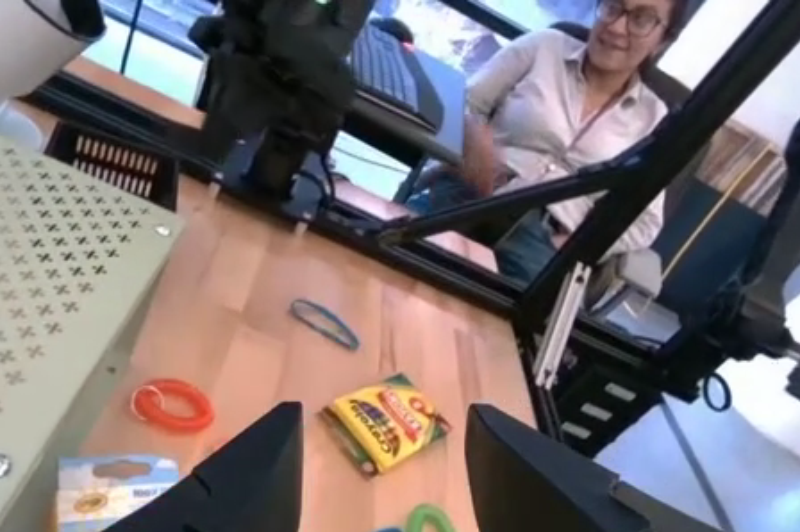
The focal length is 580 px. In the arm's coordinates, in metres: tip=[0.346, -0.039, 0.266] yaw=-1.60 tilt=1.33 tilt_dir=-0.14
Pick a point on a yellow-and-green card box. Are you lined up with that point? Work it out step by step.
Yellow-and-green card box: pixel (386, 425)
Spot straight below the gripper: below the picture
Offset right in the picture ≈ 0.146 m
Offset up in the picture ≈ 0.267 m
Picture right, in the arm's axes = (cos(yaw), sin(yaw)) = (cos(-1.60), sin(-1.60)) = (-0.029, -1.000)
Picture up, in the arm's axes = (-sin(yaw), cos(yaw)) = (1.000, -0.029)
Move = offset right × picture right + offset up × picture up = 0.146 × (-0.029, -1.000) + 0.267 × (1.000, -0.029) = (0.263, -0.154) m
Goal = tip + move = (0.346, -0.039) + (0.263, -0.154) = (0.609, -0.193) m
Distance to move = √(0.263² + (-0.154)²) = 0.305 m
Lined up (within 0.02 m)? 0.305 ≥ 0.02, so no
